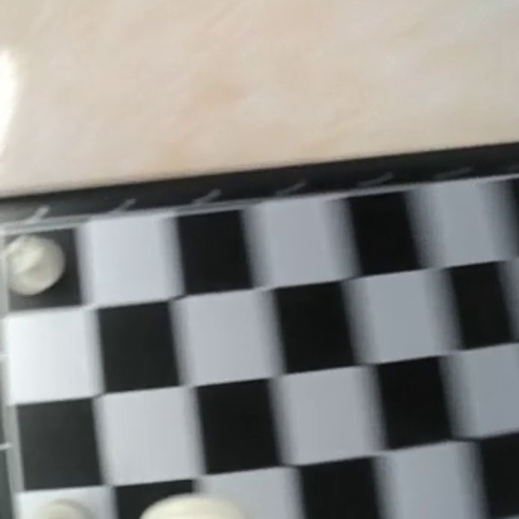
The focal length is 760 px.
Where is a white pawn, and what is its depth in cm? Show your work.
Pixel: (33, 256)
Edge pixels: (30, 236), (39, 292)
Size in pixels = sqrt((39 - 30)**2 + (292 - 236)**2) = 57 px
Physical size ~ 2.2 cm
Depth = focal length * physical size / size in pixels = 760 * 2.2 / 57 = 29.3 cm
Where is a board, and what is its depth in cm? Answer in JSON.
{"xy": [398, 353], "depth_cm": 26.9}
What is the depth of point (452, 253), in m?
0.279
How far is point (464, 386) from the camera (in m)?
0.265
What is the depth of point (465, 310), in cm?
27.3
